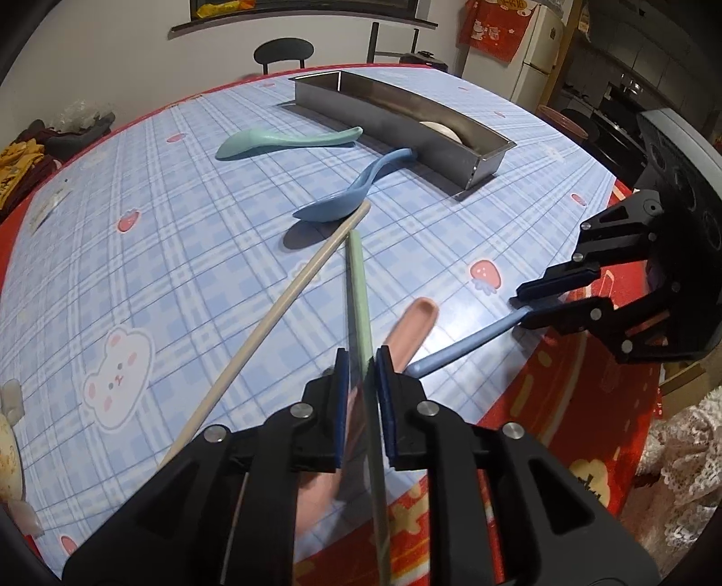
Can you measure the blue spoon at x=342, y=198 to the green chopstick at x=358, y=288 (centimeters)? 6.2 centimeters
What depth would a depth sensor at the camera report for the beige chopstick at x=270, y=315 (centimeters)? 14.2 centimeters
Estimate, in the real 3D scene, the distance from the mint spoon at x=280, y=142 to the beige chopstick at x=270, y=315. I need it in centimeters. 18.5 centimeters
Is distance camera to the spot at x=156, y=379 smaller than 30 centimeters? Yes
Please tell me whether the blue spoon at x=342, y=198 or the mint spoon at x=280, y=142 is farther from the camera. The mint spoon
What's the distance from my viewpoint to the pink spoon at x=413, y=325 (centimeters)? 14.3 centimeters
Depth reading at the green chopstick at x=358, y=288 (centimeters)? 15.1 centimeters
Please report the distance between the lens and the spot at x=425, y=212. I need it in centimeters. 20.5 centimeters
